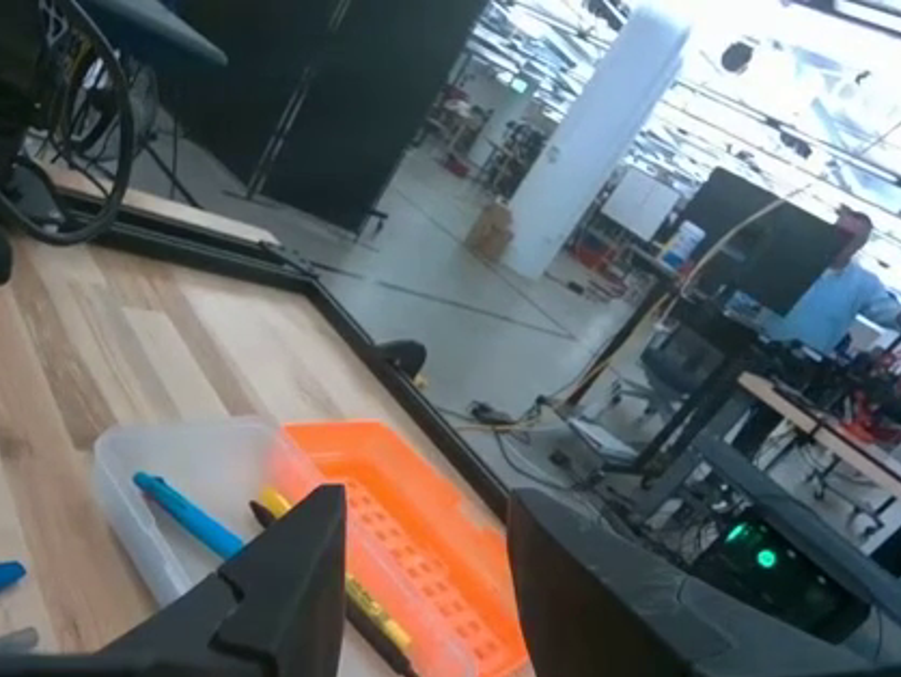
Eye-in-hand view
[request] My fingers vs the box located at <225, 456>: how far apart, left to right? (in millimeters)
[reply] Relative to the jaws, the side-to-side position of the box located at <225, 456> is 100 mm left.
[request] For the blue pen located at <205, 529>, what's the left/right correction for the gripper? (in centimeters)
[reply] The side-to-side move that centers the gripper on the blue pen located at <205, 529> is 9.9 cm left.
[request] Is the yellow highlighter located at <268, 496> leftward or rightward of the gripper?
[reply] Compared with the jaws, the yellow highlighter located at <268, 496> is off to the left.
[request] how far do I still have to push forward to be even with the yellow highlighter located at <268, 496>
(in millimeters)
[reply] The fingertips would draw level with the yellow highlighter located at <268, 496> after a forward move of 305 mm.
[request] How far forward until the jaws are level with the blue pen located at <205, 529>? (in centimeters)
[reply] The along-axis distance from the fingertips to the blue pen located at <205, 529> works out to 24.3 cm.
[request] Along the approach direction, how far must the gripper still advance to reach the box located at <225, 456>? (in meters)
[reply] The along-axis distance from the fingertips to the box located at <225, 456> works out to 0.311 m.
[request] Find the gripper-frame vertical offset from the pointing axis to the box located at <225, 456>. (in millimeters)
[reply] In the gripper's own frame, the vertical correction needed to align with the box located at <225, 456> is 140 mm down.
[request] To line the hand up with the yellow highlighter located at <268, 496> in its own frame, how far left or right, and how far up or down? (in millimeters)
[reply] In the gripper's frame, pointing the fingers straight at the yellow highlighter located at <268, 496> calls for a shift of 73 mm left and 166 mm down.
